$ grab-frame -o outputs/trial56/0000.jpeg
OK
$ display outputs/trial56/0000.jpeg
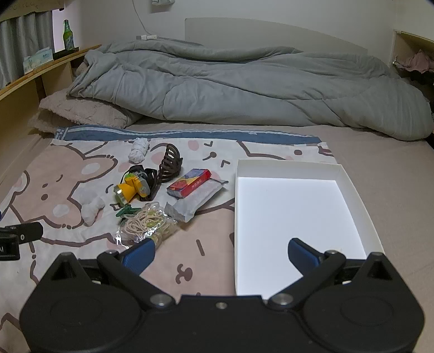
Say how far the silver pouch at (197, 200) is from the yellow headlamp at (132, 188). approx 15 cm
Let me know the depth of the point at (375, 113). Roughly 69 cm.
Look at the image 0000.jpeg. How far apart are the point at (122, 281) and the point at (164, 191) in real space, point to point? The distance is about 42 cm.
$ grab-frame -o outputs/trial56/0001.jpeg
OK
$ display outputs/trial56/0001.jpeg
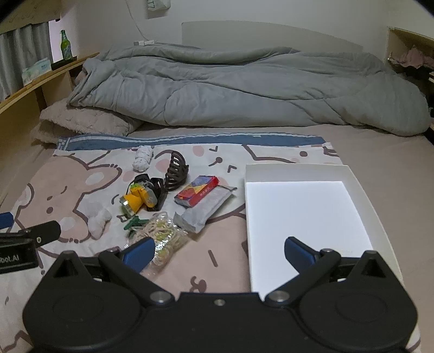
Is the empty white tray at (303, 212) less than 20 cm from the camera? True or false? false
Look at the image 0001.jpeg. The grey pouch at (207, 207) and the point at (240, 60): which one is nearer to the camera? I'd say the grey pouch at (207, 207).
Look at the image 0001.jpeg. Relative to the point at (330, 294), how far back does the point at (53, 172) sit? Estimated 44 cm.
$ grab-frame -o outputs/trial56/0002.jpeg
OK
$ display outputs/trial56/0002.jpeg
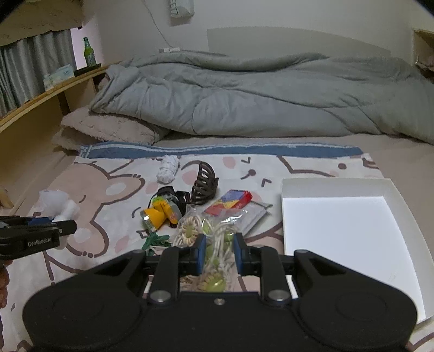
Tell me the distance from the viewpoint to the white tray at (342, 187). Somewhere near 38 cm.
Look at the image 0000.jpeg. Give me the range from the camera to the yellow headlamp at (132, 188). I'd say 44 cm.
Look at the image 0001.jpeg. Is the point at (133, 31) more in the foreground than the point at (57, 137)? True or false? false
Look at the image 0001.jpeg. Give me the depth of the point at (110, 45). I'd estimate 90 cm.
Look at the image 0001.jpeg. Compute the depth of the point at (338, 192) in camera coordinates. Roughly 44 cm.
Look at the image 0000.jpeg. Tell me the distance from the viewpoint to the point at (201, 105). Depth: 72 cm.
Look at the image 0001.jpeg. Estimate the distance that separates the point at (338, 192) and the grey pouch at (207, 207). Roughly 32 cm.
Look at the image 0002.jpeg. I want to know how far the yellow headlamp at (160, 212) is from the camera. About 39 cm from the camera.
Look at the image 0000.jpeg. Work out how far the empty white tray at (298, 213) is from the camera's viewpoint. Somewhere near 41 cm.
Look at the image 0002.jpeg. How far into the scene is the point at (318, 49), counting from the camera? Its depth is about 84 cm.
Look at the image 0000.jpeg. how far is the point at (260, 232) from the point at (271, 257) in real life 6 cm or so.
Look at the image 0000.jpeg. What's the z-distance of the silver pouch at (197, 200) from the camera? Maybe 42 cm.
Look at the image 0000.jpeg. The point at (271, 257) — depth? 33 cm.
